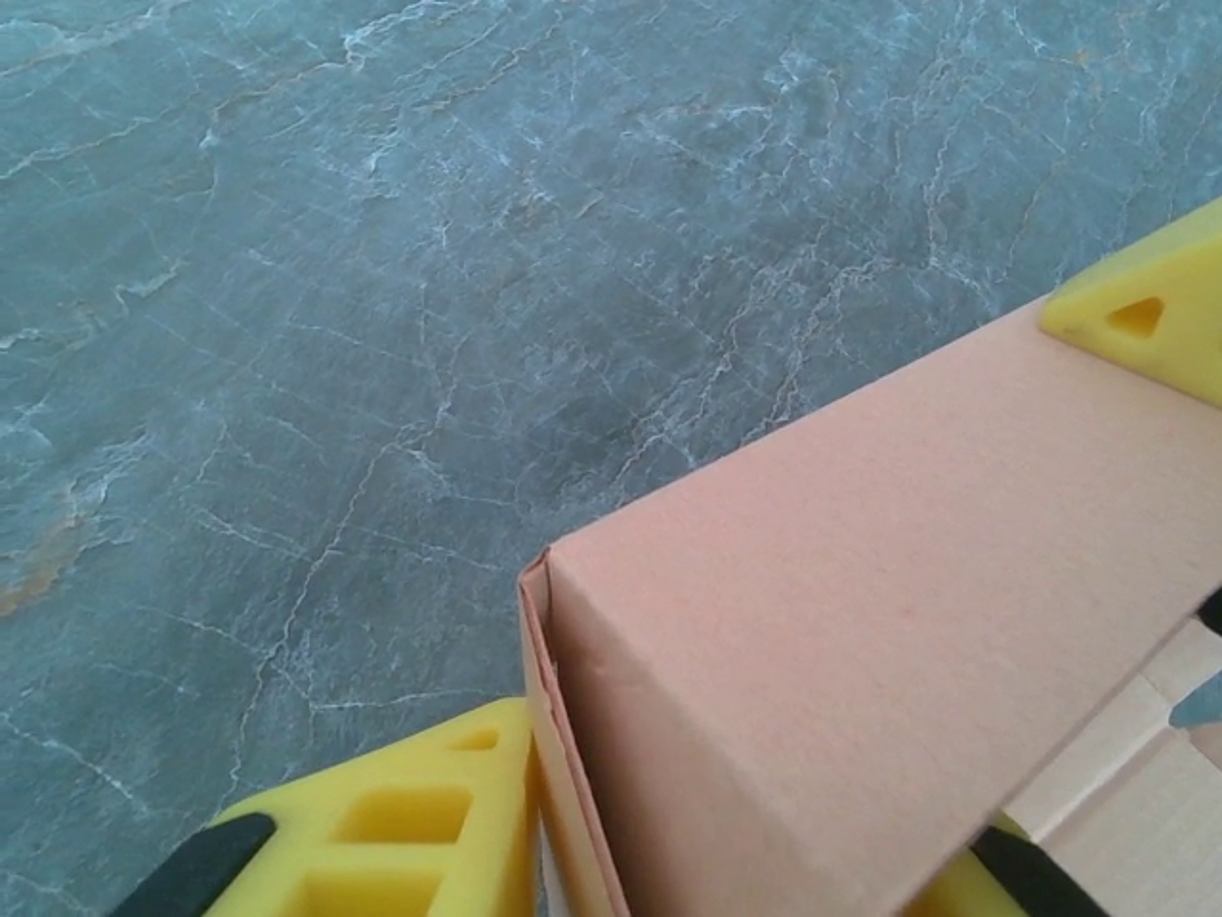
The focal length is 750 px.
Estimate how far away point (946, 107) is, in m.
0.27
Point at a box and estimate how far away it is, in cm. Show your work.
Location: (808, 660)
Opposite edges: (524, 609), (1194, 609)
Size in the image = 1194 - 524 = 670 px
Real size ~ 5.6 cm
Distance from the camera = focal length * real size / size in the image = 750 * 5.6 / 670 = 6.3 cm
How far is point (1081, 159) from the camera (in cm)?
27.6
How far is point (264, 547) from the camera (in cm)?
14.8
